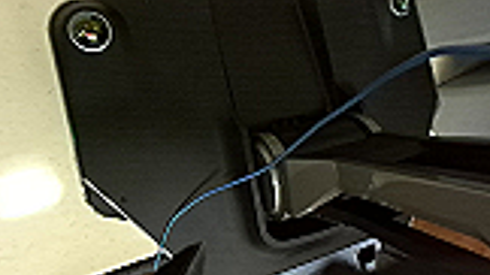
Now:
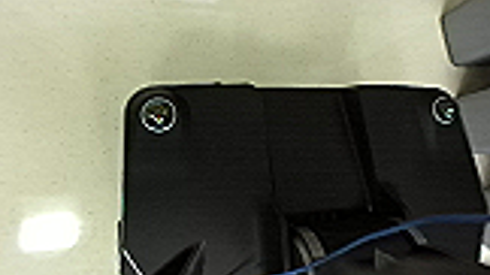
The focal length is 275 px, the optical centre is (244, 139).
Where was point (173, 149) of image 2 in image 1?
[117, 69]
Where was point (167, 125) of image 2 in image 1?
[104, 43]
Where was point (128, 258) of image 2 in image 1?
[91, 186]
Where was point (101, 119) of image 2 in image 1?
[34, 55]
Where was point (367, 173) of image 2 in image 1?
[325, 75]
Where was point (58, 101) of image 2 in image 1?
out of view
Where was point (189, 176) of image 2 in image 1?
[139, 97]
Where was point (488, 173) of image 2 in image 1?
[442, 73]
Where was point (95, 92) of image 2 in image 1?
[18, 23]
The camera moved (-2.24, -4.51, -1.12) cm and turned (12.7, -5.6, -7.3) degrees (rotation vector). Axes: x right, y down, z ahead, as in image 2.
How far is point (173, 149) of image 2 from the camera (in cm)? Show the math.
Match in image 1: (117, 69)
Lens distortion: small
With the camera's turn undone = (117, 69) rotated by (-12.7, 5.6, 7.3) degrees = (157, 120)
Shift in y = 120 - 149 = -29 px
Pixels from centre = 120 - 139 = -19 px
Depth = (focal length × move down - pixels from centre × move ahead) / shift = (275 × (-4.51) - (-19) × (-1.12)) / (-29) = (-1240.25 - 21.28) / (-29) = -1261.53 / (-29) = 43.5 cm
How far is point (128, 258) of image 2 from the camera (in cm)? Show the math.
Match in image 1: (91, 186)
Lens distortion: small
With the camera's turn undone = (91, 186) rotated by (-12.7, 5.6, 7.3) degrees = (109, 229)
Shift in y = 229 - 258 = -29 px
Pixels from centre = 229 - 139 = 90 px
Depth = (focal length × move down - pixels from centre × move ahead) / shift = (275 × (-4.51) - 90 × (-1.12)) / (-29) = (-1240.25 - (-100.8)) / (-29) = -1139.45 / (-29) = 39.3 cm
